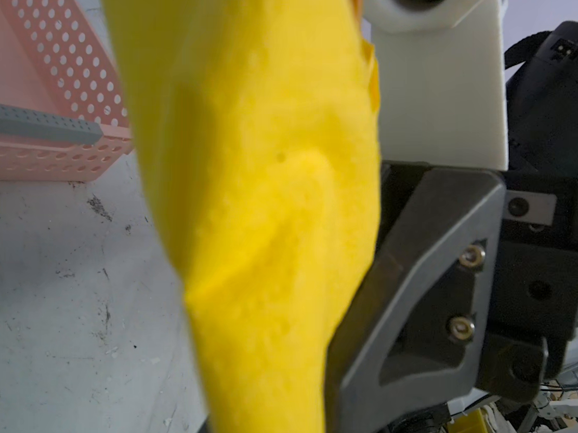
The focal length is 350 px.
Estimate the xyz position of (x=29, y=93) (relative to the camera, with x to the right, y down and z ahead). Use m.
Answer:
(-0.260, -0.115, 0.359)

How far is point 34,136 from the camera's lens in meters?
0.242

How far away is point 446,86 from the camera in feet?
0.364

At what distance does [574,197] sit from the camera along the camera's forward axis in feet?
0.352

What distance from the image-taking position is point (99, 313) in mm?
287

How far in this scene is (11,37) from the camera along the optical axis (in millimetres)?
383

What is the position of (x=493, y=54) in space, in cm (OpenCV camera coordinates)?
(6.0, -4.4, 10.2)

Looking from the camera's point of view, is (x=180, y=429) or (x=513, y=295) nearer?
(x=513, y=295)

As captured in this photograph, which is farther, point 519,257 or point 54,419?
point 54,419

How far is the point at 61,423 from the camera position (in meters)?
0.224

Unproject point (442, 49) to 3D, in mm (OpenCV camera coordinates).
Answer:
(46, -47, 105)

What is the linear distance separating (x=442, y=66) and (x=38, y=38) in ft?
1.421

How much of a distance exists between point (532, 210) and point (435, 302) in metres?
0.044

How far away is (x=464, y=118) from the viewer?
115mm

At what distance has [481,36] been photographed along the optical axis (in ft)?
0.329

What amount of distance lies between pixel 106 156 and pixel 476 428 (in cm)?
81.1

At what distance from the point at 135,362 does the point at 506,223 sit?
283 mm

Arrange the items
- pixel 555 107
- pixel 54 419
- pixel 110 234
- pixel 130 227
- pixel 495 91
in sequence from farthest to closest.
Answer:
pixel 130 227 > pixel 110 234 > pixel 54 419 > pixel 555 107 > pixel 495 91

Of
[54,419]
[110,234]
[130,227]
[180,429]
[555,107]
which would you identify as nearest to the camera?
[555,107]

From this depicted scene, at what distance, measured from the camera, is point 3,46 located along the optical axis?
366 millimetres

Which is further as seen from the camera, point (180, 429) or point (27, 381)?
point (180, 429)

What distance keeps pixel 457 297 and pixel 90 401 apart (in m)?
0.254

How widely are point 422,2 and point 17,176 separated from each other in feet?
1.055
